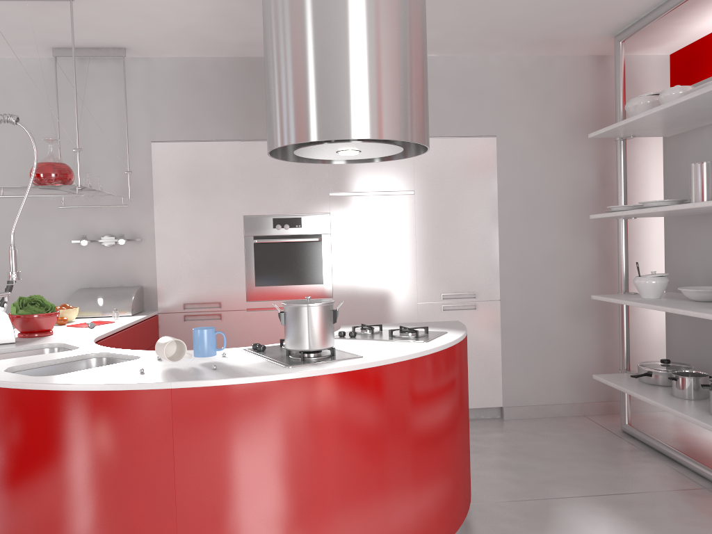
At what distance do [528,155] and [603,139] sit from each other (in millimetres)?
575

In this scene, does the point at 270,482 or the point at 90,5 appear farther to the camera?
the point at 90,5

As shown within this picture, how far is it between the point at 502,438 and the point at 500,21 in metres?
2.61

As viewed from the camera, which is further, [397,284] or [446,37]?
[397,284]

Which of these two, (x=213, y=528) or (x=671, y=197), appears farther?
(x=671, y=197)

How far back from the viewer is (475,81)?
14.3 ft

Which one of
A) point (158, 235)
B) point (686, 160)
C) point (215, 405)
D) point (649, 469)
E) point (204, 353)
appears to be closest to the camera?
point (215, 405)

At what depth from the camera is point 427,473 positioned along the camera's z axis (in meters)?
2.32

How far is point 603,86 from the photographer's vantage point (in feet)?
14.6

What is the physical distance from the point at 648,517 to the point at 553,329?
1.79 meters

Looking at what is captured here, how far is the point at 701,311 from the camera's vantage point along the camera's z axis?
9.44 ft

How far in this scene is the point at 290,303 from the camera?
2160 millimetres

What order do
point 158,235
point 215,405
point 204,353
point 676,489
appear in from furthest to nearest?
1. point 158,235
2. point 676,489
3. point 204,353
4. point 215,405

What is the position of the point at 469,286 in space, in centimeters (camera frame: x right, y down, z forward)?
(81, 14, 440)

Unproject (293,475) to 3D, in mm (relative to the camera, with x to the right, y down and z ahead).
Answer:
(-199, 670, 1976)

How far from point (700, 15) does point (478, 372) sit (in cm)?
266

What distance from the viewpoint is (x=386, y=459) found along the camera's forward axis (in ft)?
7.09

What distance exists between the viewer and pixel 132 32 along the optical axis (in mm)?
3693

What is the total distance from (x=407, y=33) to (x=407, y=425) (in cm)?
141

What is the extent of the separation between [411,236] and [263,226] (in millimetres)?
1043

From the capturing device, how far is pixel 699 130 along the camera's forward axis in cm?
370

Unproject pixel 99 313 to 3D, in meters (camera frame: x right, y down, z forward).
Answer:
(-1.62, 0.30, 3.88)

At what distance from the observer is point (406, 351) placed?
2.29 m
